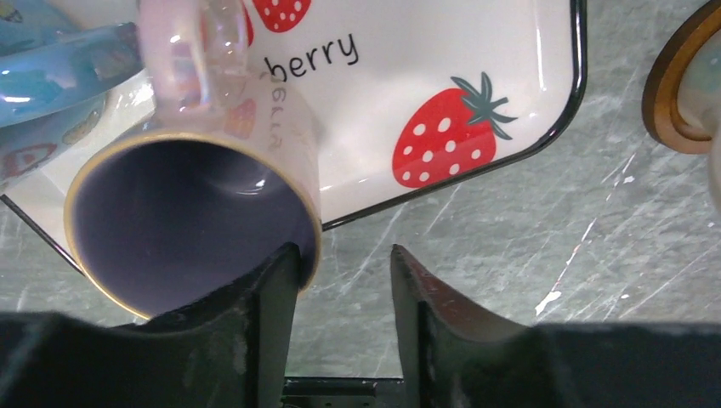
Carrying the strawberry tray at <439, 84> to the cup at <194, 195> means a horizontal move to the left in the frame.
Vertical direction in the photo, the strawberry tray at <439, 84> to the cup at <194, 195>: down.
